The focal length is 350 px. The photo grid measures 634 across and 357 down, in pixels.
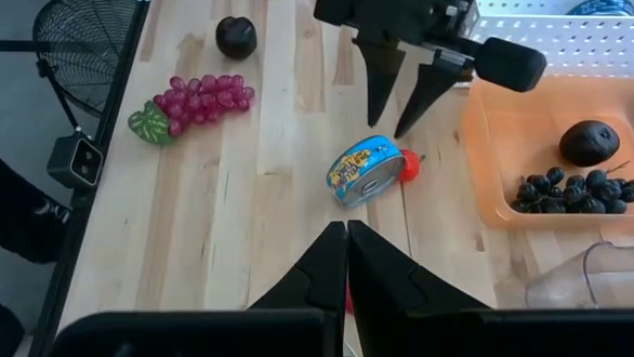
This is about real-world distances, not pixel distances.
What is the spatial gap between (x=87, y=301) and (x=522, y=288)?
460 mm

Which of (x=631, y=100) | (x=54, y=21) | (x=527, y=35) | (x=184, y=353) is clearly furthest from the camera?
(x=54, y=21)

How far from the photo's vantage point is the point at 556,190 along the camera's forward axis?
15.61 inches

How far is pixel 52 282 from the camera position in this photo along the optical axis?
1.198ft

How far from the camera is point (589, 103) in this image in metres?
0.47

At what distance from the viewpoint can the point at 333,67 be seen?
51.1 cm

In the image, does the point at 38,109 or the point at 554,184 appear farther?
the point at 38,109

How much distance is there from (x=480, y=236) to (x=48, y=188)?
1.50 m

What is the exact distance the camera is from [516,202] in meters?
0.40

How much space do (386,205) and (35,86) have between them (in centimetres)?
176.9

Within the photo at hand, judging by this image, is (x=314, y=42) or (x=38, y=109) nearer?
(x=314, y=42)

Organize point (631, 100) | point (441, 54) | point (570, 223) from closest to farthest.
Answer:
point (441, 54)
point (570, 223)
point (631, 100)

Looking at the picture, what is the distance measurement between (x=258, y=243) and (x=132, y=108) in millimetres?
255

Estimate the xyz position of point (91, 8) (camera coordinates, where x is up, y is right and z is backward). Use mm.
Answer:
(480, -636, -989)

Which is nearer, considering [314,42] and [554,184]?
[554,184]

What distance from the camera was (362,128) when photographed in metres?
0.47

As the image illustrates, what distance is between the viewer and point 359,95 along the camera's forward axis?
0.49 meters

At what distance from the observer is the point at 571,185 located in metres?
0.38

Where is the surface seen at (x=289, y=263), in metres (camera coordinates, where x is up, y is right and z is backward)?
(-0.092, -0.030, -0.383)

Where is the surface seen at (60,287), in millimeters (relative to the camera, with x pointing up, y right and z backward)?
(-113, -267, -363)

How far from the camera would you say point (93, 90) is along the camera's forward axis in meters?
1.22

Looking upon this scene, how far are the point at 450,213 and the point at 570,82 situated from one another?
9.18 inches

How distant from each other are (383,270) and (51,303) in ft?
1.36
